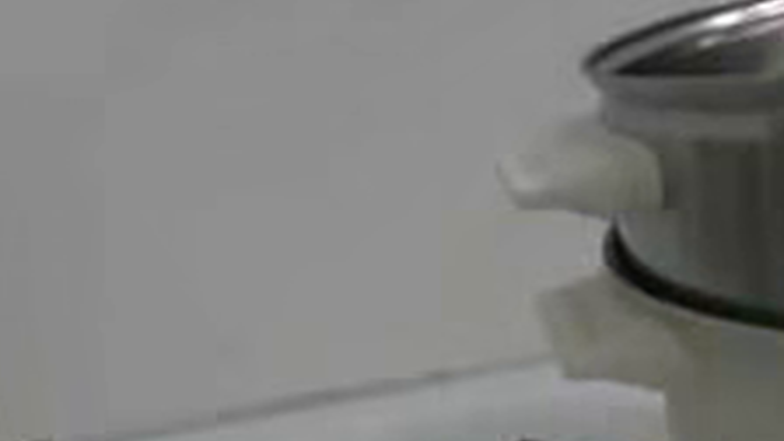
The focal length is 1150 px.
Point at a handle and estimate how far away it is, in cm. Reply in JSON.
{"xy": [586, 169], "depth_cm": 37.1}
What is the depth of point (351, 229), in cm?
74.0
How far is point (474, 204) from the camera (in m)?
0.73
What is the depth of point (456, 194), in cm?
73.0
